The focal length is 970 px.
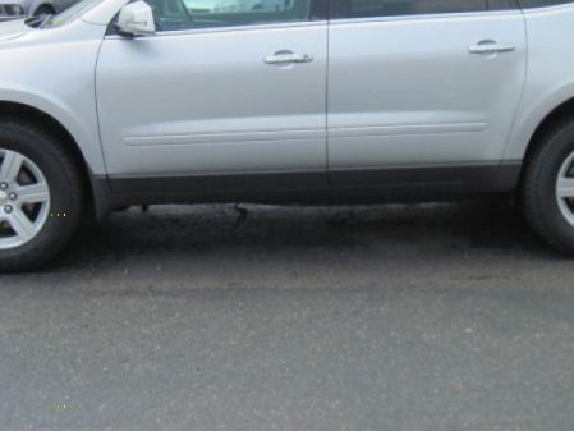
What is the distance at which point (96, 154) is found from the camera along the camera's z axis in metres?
5.11

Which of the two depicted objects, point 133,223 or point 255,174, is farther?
point 133,223

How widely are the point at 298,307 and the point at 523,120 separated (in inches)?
62.8

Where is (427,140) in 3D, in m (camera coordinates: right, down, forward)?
(0.75, -0.40, 5.17)

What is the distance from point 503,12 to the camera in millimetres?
5181

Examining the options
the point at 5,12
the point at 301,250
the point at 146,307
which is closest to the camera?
the point at 146,307

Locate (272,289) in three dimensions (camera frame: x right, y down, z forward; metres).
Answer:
(-0.07, 0.38, 5.02)

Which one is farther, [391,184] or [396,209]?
[396,209]

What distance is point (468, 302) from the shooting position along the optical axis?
4788 mm

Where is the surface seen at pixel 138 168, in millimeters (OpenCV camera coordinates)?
(-780, -250, 5141)

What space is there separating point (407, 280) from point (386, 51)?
120cm

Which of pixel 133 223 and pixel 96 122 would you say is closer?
pixel 96 122

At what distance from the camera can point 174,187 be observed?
5.19 m

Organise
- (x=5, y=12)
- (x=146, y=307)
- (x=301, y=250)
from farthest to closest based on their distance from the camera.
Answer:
(x=5, y=12) > (x=301, y=250) > (x=146, y=307)

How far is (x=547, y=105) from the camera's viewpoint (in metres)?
5.16

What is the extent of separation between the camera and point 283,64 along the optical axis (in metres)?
5.05

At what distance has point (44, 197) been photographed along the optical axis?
5.16 metres

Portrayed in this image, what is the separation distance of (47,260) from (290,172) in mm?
1377

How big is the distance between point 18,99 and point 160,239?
1321mm

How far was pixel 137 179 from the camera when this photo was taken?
16.9 ft

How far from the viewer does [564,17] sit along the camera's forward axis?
205 inches

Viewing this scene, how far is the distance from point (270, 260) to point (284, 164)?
0.63m

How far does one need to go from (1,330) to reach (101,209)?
96cm
